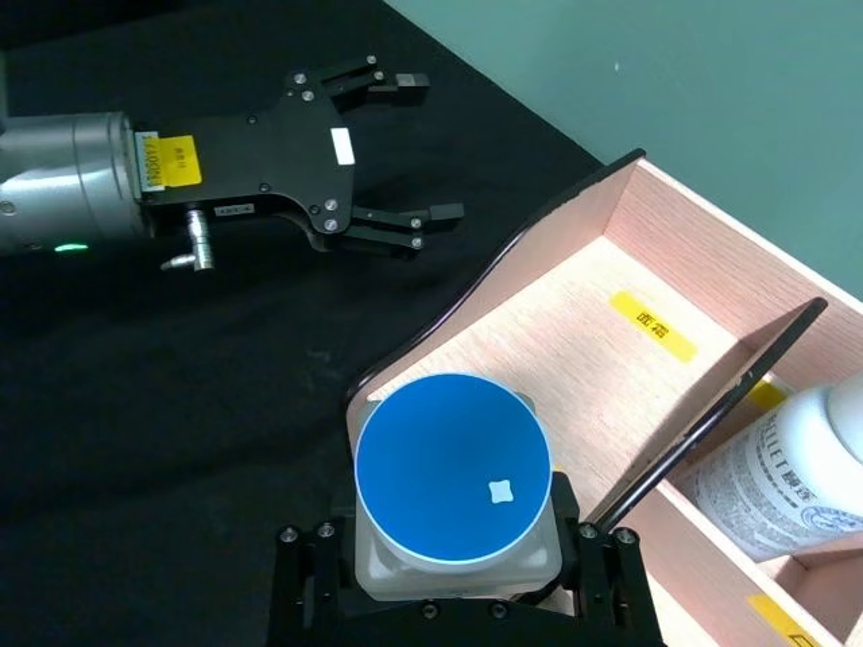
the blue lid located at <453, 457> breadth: 0.045 meters
